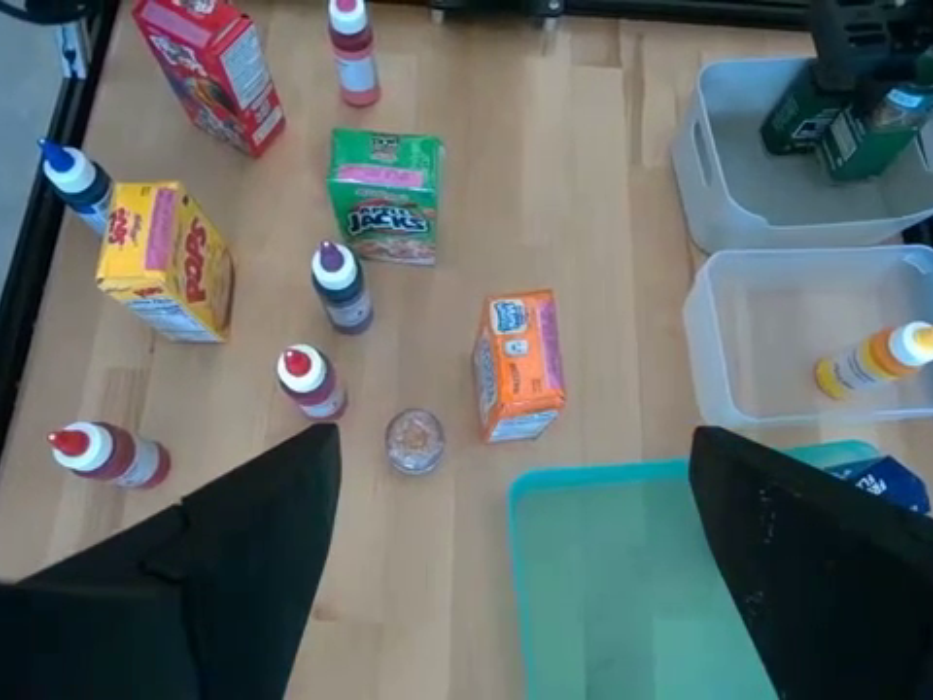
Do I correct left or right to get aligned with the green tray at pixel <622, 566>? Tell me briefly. Right, no doubt.
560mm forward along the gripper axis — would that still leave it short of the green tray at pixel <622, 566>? No
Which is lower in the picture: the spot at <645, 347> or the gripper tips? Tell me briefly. The gripper tips are lower in the picture.
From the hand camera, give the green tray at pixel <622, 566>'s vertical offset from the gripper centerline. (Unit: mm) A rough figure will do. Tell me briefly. A correction of 251mm down.
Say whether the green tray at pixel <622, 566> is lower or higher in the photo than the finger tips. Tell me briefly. The green tray at pixel <622, 566> is lower in the photo.
